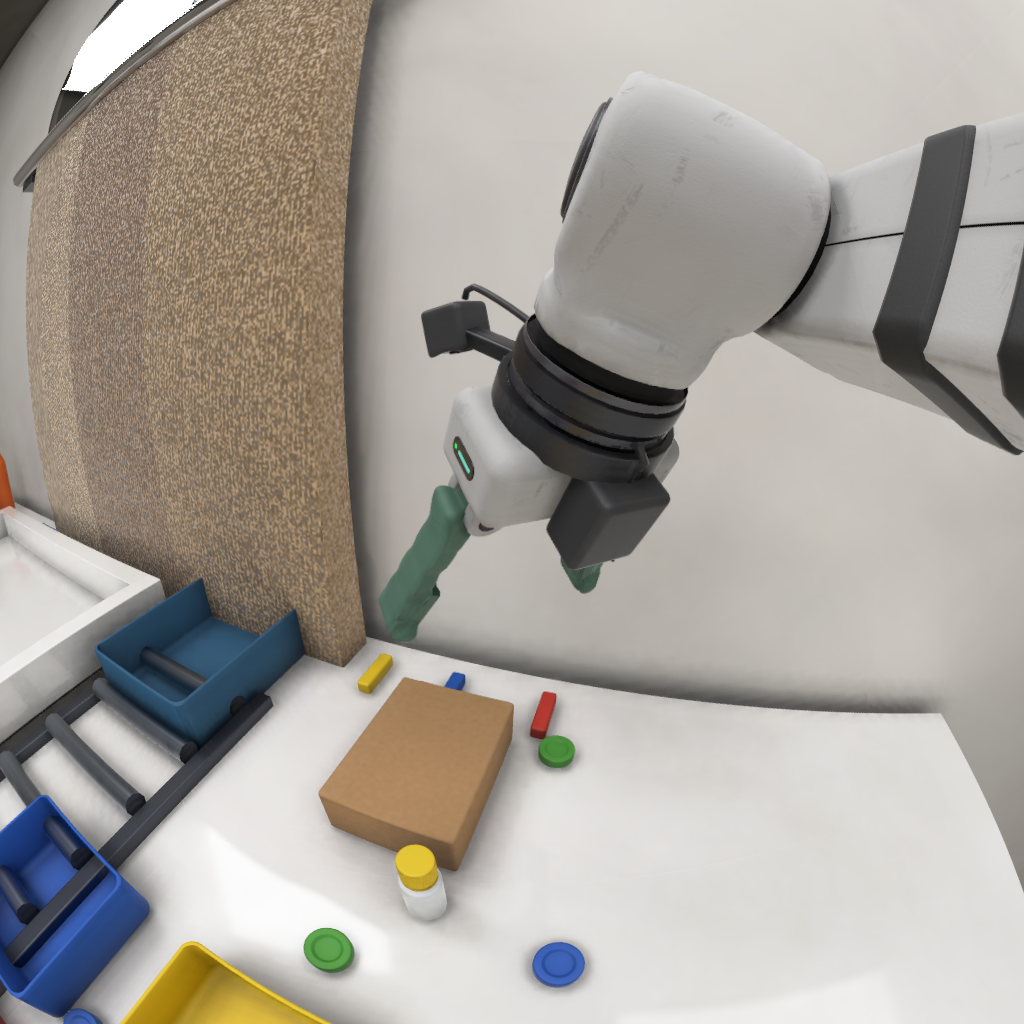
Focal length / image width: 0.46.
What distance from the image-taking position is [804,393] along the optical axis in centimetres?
32.2

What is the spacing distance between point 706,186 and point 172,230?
0.512 m

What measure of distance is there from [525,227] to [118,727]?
1.928 ft

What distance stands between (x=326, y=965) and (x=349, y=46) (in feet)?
2.239

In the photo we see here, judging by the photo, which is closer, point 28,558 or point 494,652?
point 494,652

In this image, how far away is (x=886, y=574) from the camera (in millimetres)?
345

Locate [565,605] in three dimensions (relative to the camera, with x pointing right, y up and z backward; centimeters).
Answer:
(5.1, -9.0, -44.5)

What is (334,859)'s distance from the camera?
9.82 inches

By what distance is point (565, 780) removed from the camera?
33.4 cm

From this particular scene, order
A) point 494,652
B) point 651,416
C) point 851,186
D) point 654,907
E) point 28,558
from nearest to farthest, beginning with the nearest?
point 851,186 < point 651,416 < point 654,907 < point 494,652 < point 28,558

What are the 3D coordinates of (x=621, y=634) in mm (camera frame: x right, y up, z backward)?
(106, -119, -440)

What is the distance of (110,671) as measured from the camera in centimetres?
32.4

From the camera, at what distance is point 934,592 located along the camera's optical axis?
332mm

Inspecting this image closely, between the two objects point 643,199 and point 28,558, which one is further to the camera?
point 28,558

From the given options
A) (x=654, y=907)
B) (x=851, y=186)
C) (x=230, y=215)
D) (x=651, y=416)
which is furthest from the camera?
(x=230, y=215)

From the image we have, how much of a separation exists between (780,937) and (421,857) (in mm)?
243

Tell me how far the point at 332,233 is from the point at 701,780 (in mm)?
550

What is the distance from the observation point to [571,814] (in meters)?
0.303

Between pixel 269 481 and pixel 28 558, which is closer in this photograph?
pixel 269 481

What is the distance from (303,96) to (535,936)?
2.108 feet

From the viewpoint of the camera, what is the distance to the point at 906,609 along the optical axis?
34.7 cm

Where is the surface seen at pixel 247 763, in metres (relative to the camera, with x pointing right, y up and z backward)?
(-0.222, -0.211, -0.315)

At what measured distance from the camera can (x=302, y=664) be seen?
0.448 meters
